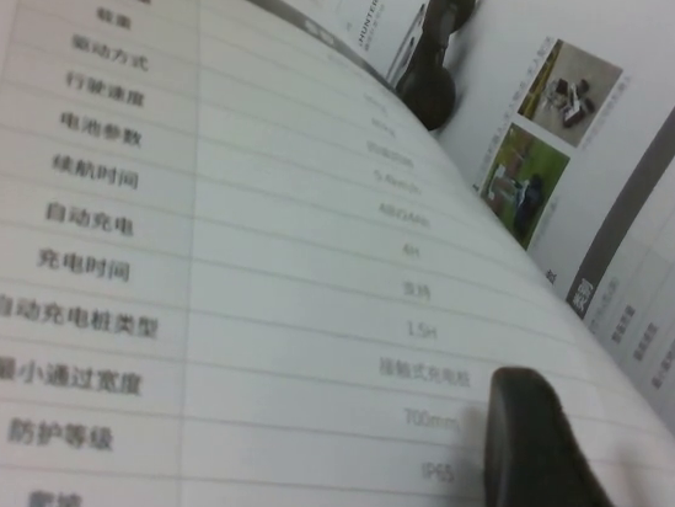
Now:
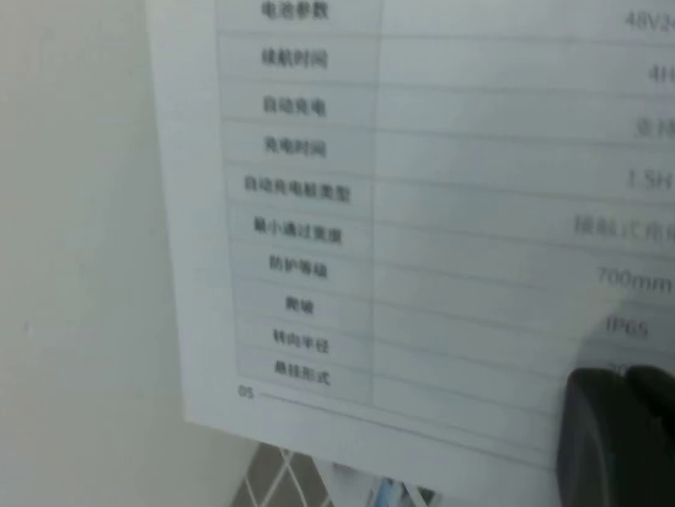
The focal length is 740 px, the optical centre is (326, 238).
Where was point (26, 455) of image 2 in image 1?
out of view
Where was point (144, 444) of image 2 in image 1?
out of view
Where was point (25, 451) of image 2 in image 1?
out of view
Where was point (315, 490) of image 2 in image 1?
out of view
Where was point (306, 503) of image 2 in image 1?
out of view
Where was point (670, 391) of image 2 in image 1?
on the gripper
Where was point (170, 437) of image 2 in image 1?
out of view
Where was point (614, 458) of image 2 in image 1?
on the gripper
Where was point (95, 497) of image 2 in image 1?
out of view
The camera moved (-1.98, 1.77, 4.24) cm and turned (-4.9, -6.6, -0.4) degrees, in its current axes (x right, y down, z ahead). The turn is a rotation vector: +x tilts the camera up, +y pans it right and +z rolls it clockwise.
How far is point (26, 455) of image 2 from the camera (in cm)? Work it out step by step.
In image 1: out of view, so can't triangulate
Estimated depth ≈ 37.2 cm
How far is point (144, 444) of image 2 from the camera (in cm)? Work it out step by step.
In image 1: out of view, so can't triangulate
Estimated depth ≈ 40.8 cm
